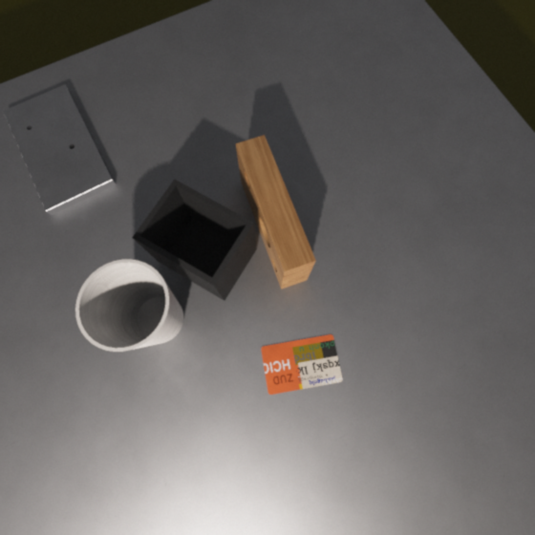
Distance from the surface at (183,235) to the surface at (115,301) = 120 millimetres
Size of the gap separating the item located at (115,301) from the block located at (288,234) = 110 millimetres
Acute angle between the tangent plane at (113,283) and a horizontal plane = 83°
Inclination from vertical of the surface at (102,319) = 7°
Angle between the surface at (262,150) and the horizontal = 0°
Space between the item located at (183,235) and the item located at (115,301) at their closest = 19 millimetres
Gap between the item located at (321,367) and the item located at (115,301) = 97 millimetres
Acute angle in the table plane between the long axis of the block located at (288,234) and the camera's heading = 20°
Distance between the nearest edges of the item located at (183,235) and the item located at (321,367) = 71 millimetres
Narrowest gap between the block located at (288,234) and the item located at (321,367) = 63 millimetres
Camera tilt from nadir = 15°
